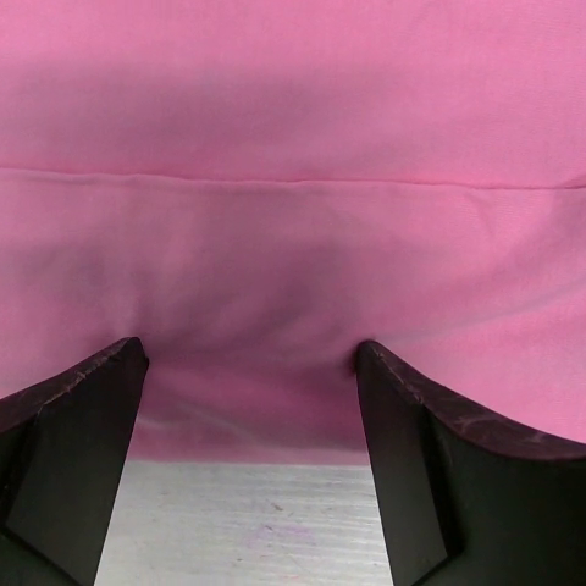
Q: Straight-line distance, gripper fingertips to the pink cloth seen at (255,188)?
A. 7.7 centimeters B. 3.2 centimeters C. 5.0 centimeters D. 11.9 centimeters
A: C
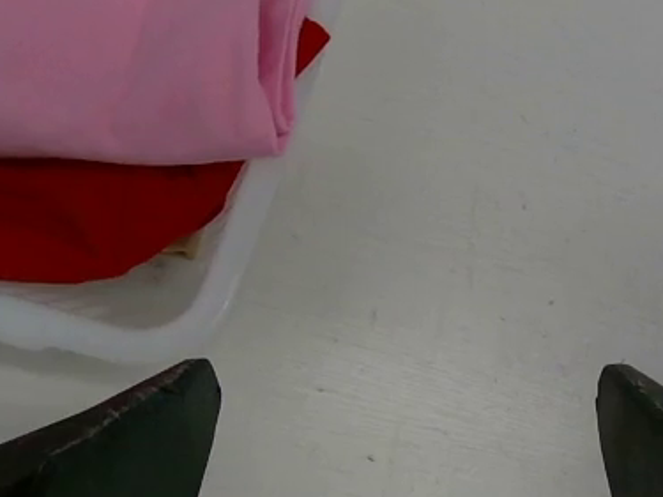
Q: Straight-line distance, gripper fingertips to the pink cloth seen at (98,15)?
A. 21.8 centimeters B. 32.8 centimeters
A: A
